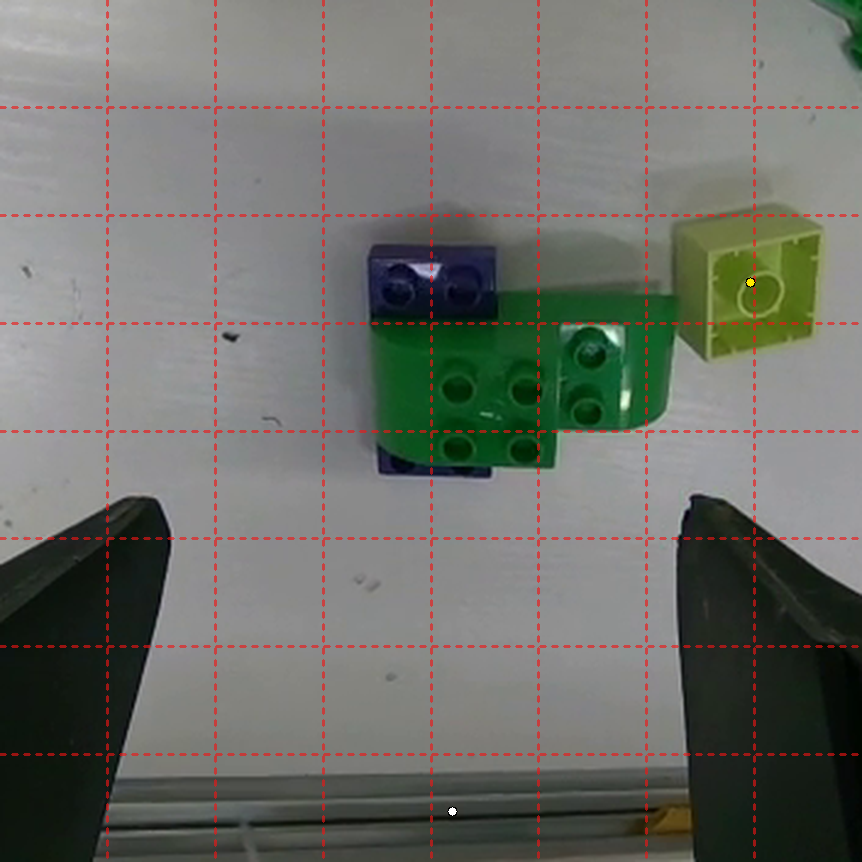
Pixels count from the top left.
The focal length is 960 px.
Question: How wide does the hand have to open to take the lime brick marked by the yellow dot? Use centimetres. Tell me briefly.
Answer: Maybe 3.6cm.

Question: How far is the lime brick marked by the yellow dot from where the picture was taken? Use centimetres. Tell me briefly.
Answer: Looks like 24.5cm.

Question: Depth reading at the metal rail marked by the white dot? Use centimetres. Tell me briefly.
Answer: 35.3cm, roughly.

